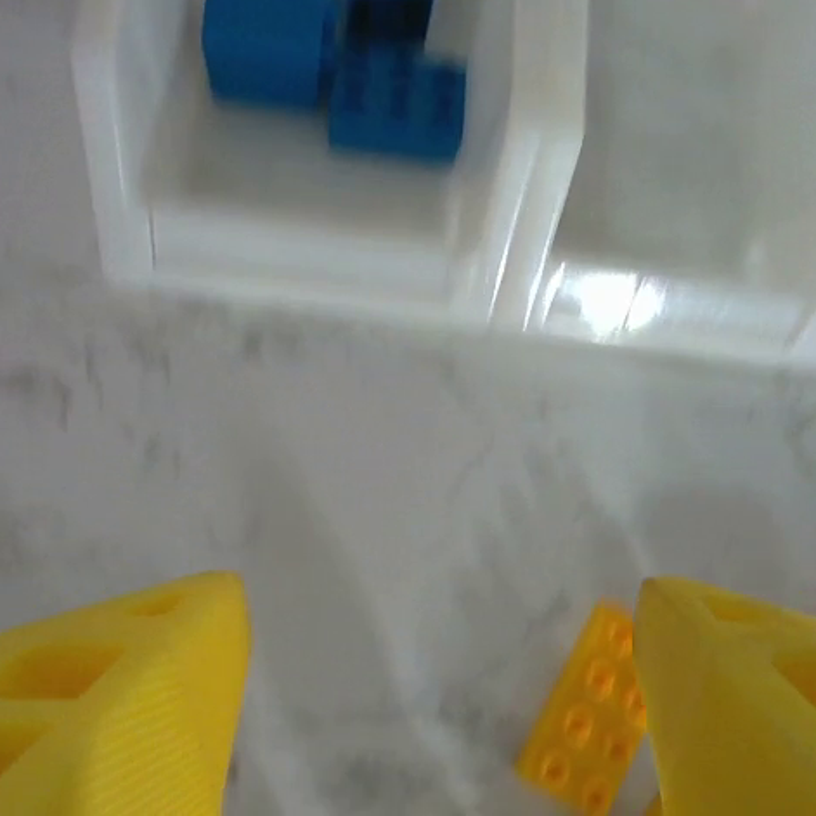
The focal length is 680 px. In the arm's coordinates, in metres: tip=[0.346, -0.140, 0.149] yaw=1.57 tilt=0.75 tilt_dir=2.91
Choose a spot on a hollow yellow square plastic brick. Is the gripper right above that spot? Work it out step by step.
Hollow yellow square plastic brick: pixel (579, 754)
Going straight down, the gripper lands at: (355, 569)
Gap right in the image ≈ 0.073 m
Gap up in the image ≈ -0.057 m
Image right, in the arm's axes = (cos(yaw), sin(yaw)) = (cos(1.57), sin(1.57)) = (0.001, 1.000)
Image up, in the arm's axes = (-sin(yaw), cos(yaw)) = (-1.000, 0.001)
Move = gap right × image right + gap up × image up = 0.073 × (0.001, 1.000) + (-0.057) × (-1.000, 0.001) = (0.057, 0.073) m
Goal = tip + move = (0.346, -0.140) + (0.057, 0.073) = (0.403, -0.067) m
Length of the move = √(0.057² + 0.073²) = 0.093 m
Lined up (within 0.02 m)? 0.093 ≥ 0.02, so no
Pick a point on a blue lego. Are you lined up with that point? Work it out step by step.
Blue lego: pixel (397, 101)
Going straight down, the gripper lands at: (355, 569)
Gap right in the image ≈ 0.006 m
Gap up in the image ≈ 0.163 m
Image right, in the arm's axes = (cos(yaw), sin(yaw)) = (cos(1.57), sin(1.57)) = (0.001, 1.000)
Image up, in the arm's axes = (-sin(yaw), cos(yaw)) = (-1.000, 0.001)
Move = gap right × image right + gap up × image up = 0.006 × (0.001, 1.000) + 0.163 × (-1.000, 0.001) = (-0.163, 0.006) m
Goal = tip + move = (0.346, -0.140) + (-0.163, 0.006) = (0.183, -0.134) m
Length of the move = √((-0.163)² + 0.006²) = 0.163 m
Lined up (within 0.02 m)? 0.163 ≥ 0.02, so no
